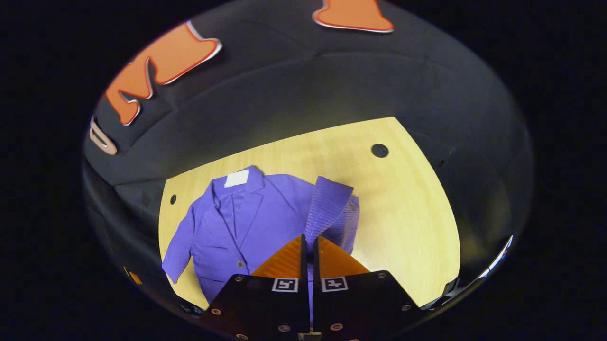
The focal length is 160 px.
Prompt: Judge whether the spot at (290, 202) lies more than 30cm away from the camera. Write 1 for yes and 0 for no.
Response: 1

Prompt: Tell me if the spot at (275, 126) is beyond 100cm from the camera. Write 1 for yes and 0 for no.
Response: 0

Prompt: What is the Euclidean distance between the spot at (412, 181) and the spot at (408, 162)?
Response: ~7.0cm

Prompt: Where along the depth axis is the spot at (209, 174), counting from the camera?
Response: Somewhere near 49.7cm.

